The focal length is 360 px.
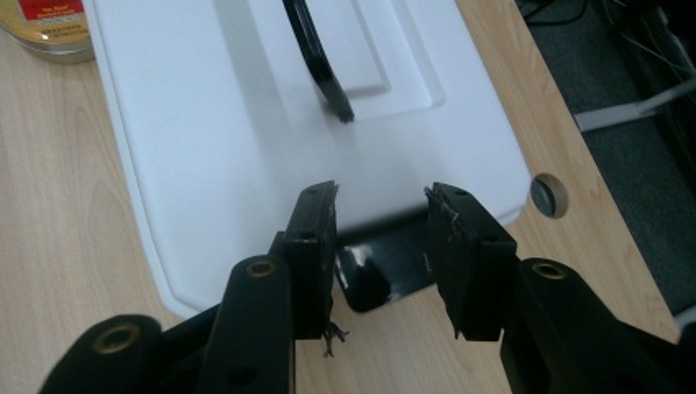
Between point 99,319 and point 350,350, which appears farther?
point 350,350

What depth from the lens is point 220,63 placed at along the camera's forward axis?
0.518 ft

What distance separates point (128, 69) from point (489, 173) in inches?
6.86

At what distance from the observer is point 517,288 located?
0.070 metres

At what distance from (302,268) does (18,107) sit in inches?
11.40

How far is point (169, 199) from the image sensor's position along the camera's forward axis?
0.453 feet

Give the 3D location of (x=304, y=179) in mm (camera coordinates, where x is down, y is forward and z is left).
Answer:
(-8, 155, 18)

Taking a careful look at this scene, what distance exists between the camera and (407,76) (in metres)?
0.189

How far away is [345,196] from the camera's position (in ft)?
0.518

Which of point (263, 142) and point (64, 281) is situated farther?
point (64, 281)

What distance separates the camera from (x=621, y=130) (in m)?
1.305

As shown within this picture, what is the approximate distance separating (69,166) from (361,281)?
0.236 m

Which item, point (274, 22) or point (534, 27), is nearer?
point (274, 22)

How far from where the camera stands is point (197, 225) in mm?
138

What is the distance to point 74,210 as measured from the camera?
24.2 cm

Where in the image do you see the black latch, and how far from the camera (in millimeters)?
[386,271], 138 millimeters

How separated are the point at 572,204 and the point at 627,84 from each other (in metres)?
1.405

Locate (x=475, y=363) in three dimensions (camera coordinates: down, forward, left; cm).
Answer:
(14.0, 29.9, -10.9)
